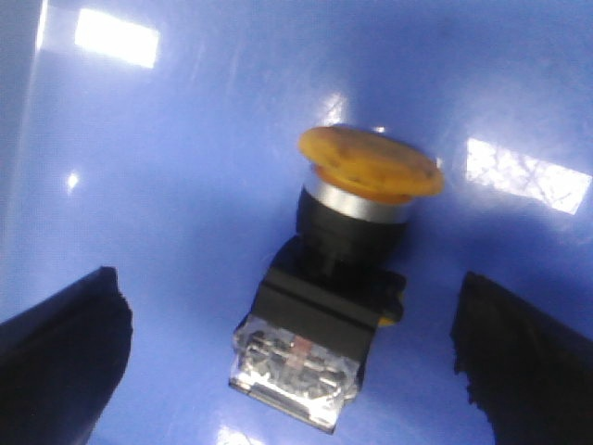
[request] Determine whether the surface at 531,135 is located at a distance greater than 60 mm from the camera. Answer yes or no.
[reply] Yes
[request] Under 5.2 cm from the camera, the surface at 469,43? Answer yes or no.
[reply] No
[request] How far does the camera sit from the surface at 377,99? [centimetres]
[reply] 12.9
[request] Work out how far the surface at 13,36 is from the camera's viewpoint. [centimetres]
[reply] 14.5
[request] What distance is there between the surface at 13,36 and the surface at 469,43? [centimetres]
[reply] 13.8
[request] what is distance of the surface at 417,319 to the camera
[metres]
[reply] 0.138
